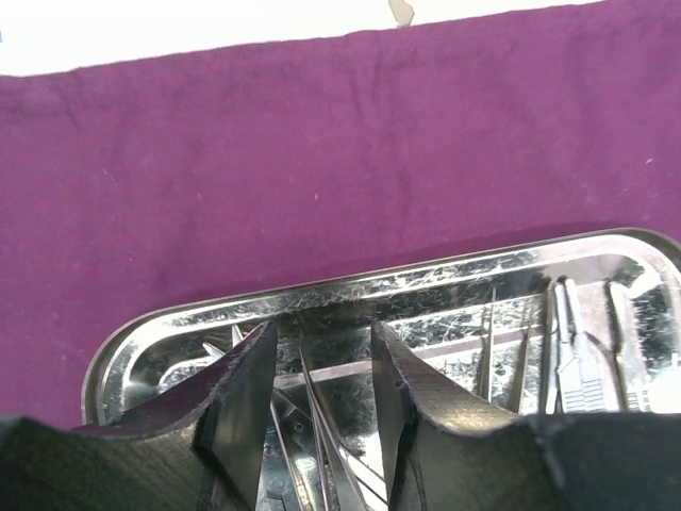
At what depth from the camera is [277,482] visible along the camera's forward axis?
15.6 cm

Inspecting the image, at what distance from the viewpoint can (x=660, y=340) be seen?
0.566ft

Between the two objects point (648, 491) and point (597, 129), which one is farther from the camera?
point (597, 129)

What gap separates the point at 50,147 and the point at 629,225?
24.3 cm

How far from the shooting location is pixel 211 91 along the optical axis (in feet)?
0.56

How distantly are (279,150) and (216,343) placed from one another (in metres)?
0.08

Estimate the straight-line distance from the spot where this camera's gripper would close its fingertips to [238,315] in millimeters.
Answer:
38

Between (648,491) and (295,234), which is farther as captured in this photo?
(295,234)

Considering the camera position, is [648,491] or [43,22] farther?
[43,22]

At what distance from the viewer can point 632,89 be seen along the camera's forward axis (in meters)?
0.18

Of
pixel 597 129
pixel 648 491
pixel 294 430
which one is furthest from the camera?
pixel 597 129

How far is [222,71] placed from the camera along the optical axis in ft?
0.56

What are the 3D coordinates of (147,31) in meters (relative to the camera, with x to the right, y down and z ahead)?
(-0.084, -0.095, 0.171)

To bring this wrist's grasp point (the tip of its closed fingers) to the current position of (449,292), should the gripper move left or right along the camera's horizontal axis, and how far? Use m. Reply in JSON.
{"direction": "right", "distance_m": 0.050}

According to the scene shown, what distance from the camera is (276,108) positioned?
0.562ft

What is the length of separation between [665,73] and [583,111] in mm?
43

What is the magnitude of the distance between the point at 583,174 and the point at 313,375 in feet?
0.47

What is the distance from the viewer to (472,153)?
175 millimetres

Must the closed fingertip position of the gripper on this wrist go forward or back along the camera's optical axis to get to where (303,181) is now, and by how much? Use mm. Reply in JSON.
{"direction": "forward", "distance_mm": 22}

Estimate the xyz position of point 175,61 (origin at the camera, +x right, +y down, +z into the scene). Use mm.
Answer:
(-72, -82, 171)

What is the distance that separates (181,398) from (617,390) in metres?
0.17

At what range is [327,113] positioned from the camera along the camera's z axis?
173 millimetres

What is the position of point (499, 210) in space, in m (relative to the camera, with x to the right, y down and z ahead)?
(0.064, -0.020, 0.174)

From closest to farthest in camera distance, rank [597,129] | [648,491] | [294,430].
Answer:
[648,491] → [294,430] → [597,129]

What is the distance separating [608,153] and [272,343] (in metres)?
0.16

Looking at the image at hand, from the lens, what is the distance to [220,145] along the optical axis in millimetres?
169

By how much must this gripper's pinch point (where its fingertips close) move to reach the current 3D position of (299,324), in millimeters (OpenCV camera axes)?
(-11, 1, 15)
